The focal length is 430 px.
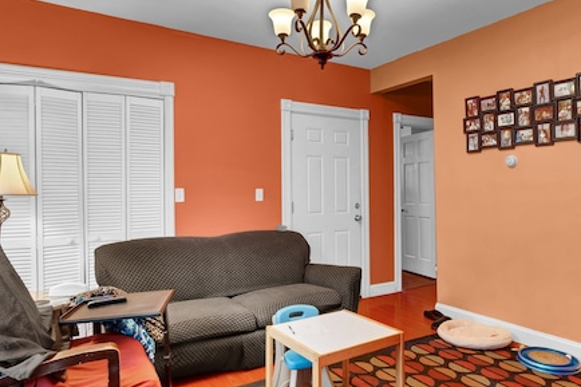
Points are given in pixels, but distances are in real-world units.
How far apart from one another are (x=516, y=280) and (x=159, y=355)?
2.69 m

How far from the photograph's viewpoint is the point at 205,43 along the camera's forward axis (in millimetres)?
3849

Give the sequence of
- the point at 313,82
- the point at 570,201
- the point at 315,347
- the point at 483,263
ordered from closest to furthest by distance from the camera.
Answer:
the point at 315,347 < the point at 570,201 < the point at 483,263 < the point at 313,82

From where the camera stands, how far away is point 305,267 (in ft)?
12.4

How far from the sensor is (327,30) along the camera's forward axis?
235cm

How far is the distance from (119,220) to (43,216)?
521 millimetres

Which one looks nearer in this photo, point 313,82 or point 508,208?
point 508,208

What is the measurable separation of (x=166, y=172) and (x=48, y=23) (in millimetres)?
1372

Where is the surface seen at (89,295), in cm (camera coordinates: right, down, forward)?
(-110, 56, 241)

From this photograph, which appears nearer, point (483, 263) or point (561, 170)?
point (561, 170)

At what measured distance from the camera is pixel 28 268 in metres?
3.18

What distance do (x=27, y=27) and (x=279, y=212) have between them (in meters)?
2.50

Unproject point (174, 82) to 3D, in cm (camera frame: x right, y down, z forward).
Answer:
(-99, -96, 372)

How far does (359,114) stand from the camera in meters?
4.72

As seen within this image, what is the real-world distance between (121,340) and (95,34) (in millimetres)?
2405

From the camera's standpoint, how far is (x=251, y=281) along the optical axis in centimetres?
351

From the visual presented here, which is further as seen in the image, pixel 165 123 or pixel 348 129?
pixel 348 129

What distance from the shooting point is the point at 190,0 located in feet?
10.3

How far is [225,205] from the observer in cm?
394

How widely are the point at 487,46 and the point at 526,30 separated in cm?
34

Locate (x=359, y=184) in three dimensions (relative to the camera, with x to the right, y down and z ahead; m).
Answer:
(0.78, -0.11, 4.74)

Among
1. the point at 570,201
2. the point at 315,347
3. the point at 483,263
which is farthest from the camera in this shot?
the point at 483,263

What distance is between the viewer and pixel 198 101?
3819 mm
